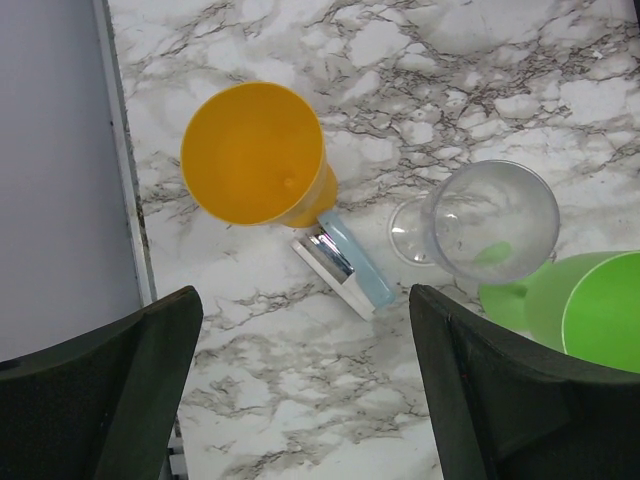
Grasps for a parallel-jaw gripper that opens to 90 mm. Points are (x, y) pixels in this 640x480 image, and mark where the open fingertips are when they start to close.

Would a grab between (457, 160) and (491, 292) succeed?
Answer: Yes

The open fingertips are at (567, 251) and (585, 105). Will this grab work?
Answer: No

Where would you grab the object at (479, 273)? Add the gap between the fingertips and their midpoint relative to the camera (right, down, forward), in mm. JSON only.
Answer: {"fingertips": [[465, 152], [483, 301]], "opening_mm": 75, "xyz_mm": [75, -9, 195]}

